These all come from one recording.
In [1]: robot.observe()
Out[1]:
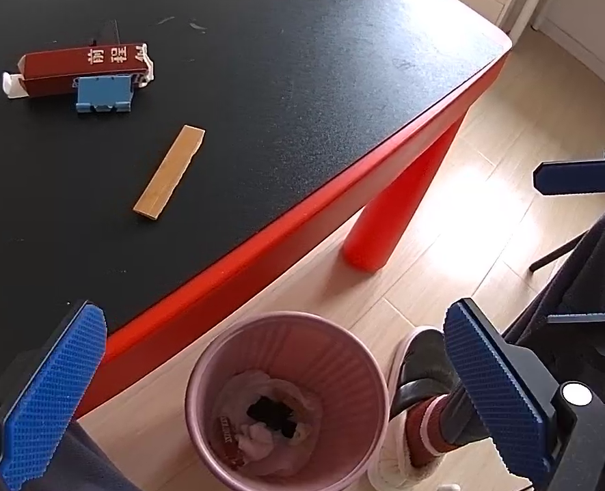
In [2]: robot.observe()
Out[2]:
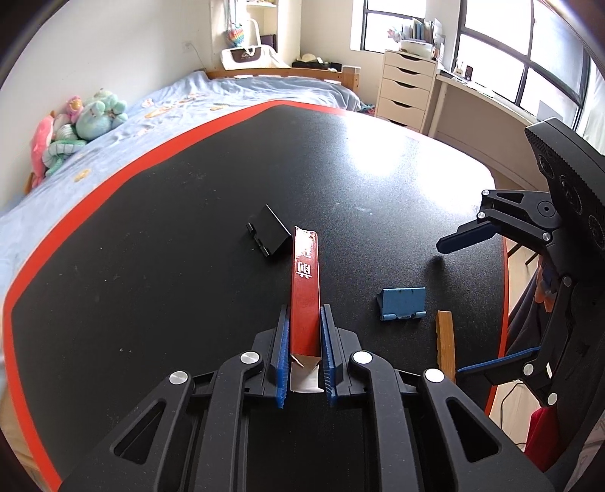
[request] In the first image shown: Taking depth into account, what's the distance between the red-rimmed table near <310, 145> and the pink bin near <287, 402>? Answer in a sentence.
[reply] The straight-line distance between the red-rimmed table near <310, 145> and the pink bin near <287, 402> is 45.2 cm.
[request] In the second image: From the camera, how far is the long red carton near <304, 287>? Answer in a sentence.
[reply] Looking through the camera, the long red carton near <304, 287> is about 11.8 cm away.
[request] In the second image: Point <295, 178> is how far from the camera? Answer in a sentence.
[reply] Measured from the camera, point <295, 178> is 24.2 cm away.
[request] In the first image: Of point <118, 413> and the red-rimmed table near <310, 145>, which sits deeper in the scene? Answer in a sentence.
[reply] Looking at point <118, 413> and the red-rimmed table near <310, 145>, the one further back is point <118, 413>.
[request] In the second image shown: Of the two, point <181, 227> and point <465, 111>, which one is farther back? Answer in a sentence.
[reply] Out of point <181, 227> and point <465, 111>, the one further from the camera is point <465, 111>.
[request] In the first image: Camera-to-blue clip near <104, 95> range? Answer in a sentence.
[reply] Measured from the camera, the blue clip near <104, 95> is 20.3 cm away.
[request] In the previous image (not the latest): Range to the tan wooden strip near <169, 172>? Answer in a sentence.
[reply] Measured from the camera, the tan wooden strip near <169, 172> is 19.3 cm away.
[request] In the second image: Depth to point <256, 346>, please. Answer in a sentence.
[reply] From where the picture was taken, point <256, 346> is about 9.0 cm away.
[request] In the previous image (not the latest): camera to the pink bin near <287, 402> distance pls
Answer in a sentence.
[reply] The camera is separated from the pink bin near <287, 402> by 57.9 cm.
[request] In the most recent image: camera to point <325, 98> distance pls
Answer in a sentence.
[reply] The camera is separated from point <325, 98> by 70.5 cm.
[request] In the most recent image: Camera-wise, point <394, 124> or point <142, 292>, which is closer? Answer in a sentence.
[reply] Between point <394, 124> and point <142, 292>, the one closer to the camera is point <142, 292>.
